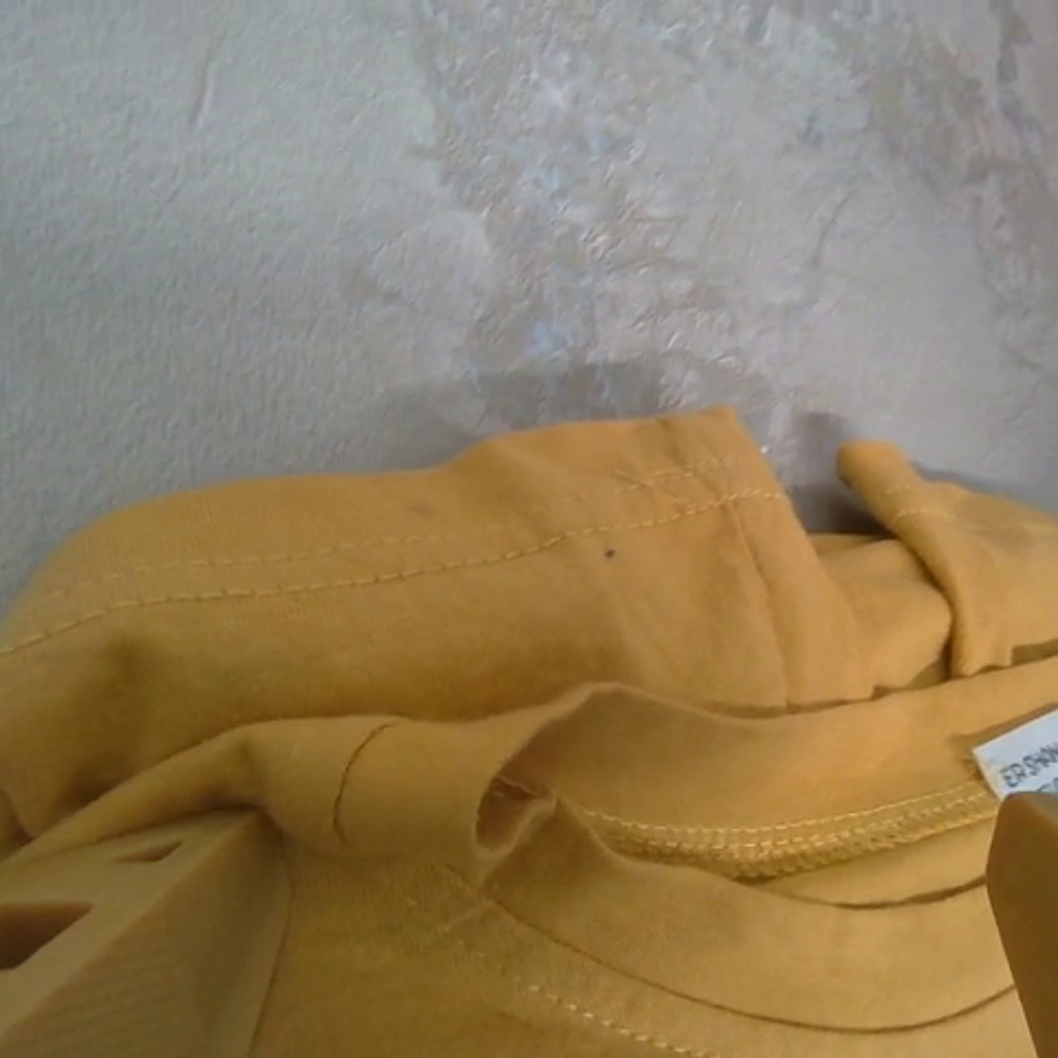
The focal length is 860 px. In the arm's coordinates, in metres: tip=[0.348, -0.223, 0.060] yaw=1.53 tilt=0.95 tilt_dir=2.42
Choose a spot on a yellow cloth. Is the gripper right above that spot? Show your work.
Yellow cloth: at (602, 743)
Where the gripper would land: (552, 825)
Gap right in the image ≈ 0.007 m
Gap up in the image ≈ 0.010 m
Image right, in the arm's axes = (cos(yaw), sin(yaw)) = (cos(1.53), sin(1.53)) = (0.041, 0.999)
Image up, in the arm's axes = (-sin(yaw), cos(yaw)) = (-0.999, 0.041)
Move = gap right × image right + gap up × image up = 0.007 × (0.041, 0.999) + 0.010 × (-0.999, 0.041) = (-0.010, 0.007) m
New position = tip + move = (0.348, -0.223) + (-0.010, 0.007) = (0.338, -0.216) m
Distance to move = √((-0.010)² + 0.007²) = 0.012 m
Lined up (within 0.02 m)? 0.012 < 0.02, so yes
